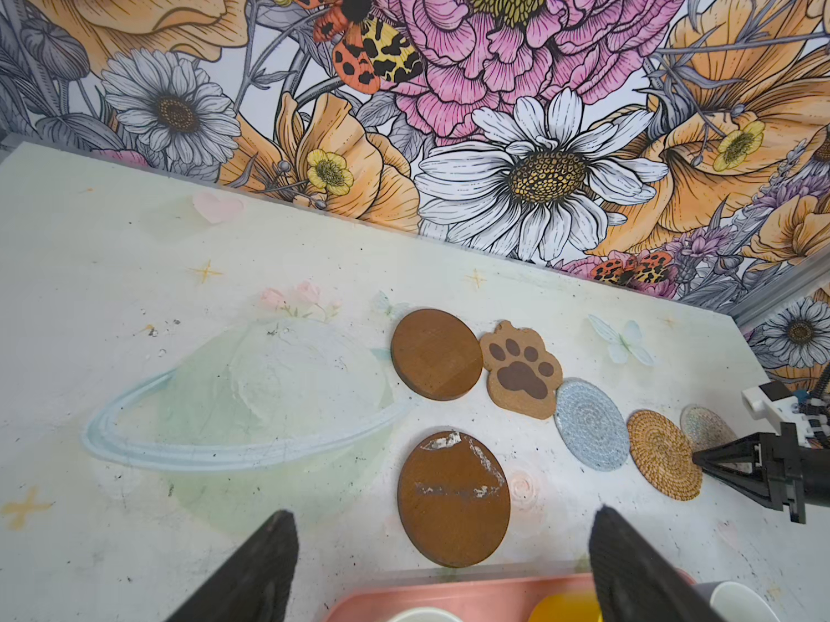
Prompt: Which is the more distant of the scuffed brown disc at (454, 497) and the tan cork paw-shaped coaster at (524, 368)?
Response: tan cork paw-shaped coaster

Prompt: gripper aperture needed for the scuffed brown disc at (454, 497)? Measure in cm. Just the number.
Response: 10.9

